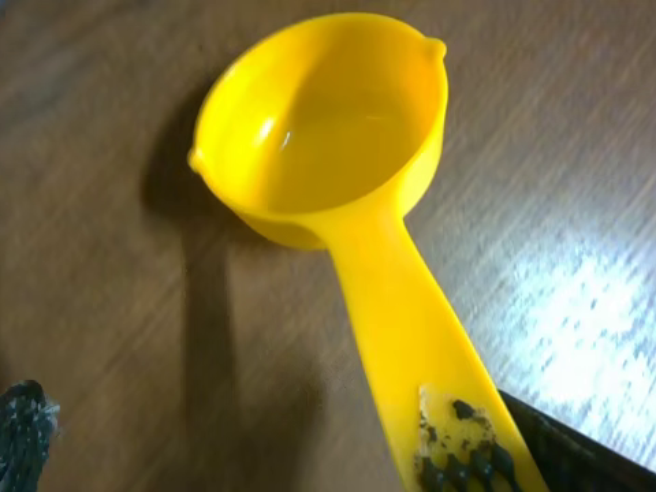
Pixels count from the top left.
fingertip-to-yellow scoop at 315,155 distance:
8 centimetres
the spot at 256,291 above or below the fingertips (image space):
above
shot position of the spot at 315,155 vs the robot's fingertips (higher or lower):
higher
